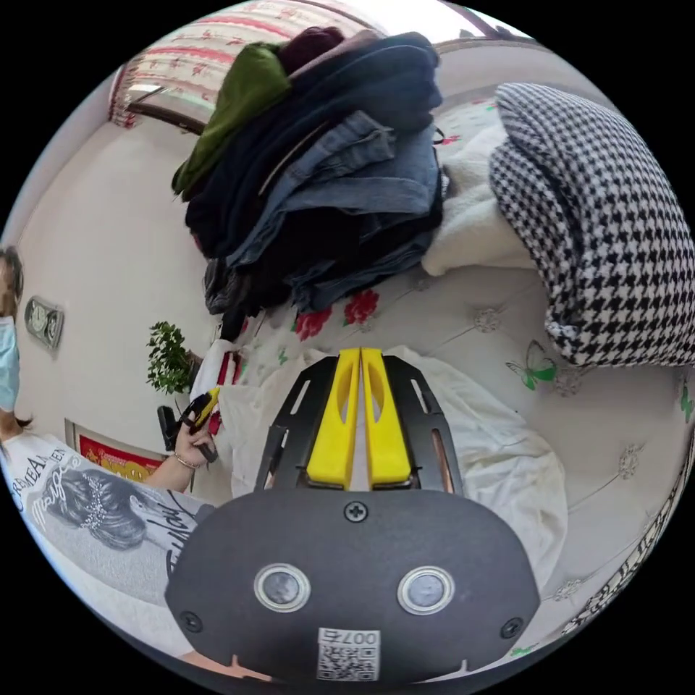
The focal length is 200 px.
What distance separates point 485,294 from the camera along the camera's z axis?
0.761 feet

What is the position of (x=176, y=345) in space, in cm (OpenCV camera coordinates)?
(-85.6, -3.9, 82.5)

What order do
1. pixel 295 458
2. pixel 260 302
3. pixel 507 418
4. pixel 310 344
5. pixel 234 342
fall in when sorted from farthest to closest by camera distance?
pixel 234 342 > pixel 260 302 > pixel 310 344 > pixel 507 418 > pixel 295 458

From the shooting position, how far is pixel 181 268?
1.019 meters

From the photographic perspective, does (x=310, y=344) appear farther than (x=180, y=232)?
No

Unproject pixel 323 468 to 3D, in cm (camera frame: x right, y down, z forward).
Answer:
(-0.7, 3.7, 6.0)

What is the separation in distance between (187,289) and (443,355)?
4.922 feet

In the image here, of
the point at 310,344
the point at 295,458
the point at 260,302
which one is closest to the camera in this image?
the point at 295,458

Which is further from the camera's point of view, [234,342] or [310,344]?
[234,342]

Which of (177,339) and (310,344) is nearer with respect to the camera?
(310,344)

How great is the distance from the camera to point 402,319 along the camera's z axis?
317 millimetres

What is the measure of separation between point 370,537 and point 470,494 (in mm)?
202

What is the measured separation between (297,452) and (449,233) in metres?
0.283

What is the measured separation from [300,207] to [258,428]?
0.500 m

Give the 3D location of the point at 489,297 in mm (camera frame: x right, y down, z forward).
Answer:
(190, -73, 227)

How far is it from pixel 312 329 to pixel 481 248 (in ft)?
1.255

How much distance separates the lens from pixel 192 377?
85.7 cm

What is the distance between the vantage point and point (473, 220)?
183 mm

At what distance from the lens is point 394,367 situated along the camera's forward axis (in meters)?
0.100

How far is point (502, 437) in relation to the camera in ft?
0.537

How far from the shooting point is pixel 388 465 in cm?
6.0

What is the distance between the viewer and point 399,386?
0.289ft
